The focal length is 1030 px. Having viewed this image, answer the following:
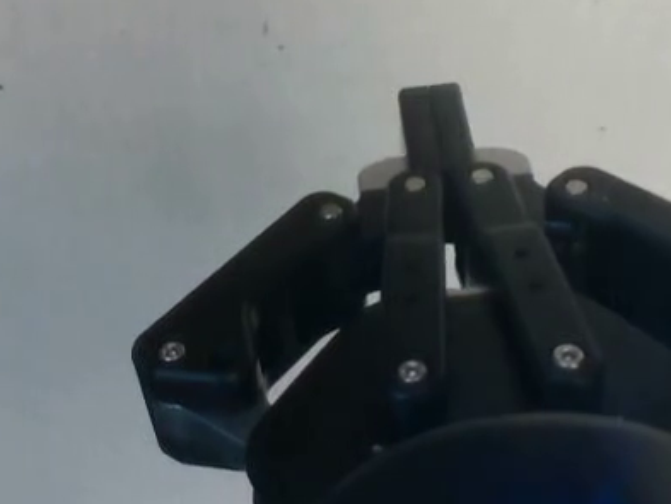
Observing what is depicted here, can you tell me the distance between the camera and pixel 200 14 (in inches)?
16.10

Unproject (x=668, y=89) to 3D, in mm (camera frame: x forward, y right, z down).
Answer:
(425, 133, -65)

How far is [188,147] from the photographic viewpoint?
17.54 inches

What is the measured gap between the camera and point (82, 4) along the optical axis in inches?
16.04

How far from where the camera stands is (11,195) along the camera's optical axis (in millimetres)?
463

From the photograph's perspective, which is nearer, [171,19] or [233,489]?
[171,19]

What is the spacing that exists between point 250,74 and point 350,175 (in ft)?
0.209

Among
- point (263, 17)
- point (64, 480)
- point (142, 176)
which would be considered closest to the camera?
point (263, 17)

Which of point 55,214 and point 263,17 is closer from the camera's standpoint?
point 263,17

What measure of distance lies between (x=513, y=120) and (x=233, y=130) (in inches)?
4.61

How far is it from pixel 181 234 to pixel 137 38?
97mm

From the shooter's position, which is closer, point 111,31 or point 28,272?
point 111,31

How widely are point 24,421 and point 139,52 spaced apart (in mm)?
233

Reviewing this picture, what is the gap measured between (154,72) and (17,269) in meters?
0.129

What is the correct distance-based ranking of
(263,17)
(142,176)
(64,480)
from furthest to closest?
(64,480) → (142,176) → (263,17)

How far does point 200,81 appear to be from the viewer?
42.6 cm

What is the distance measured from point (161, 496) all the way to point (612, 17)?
356 mm

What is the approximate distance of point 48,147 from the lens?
447 mm

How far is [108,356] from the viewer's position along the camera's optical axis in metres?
0.522

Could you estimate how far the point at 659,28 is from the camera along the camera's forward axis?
0.410 meters

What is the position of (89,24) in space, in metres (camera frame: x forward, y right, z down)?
(0.413, -0.098, -0.090)

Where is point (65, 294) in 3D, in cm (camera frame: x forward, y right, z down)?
(49.7, -13.0, 2.1)

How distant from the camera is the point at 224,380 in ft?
0.537
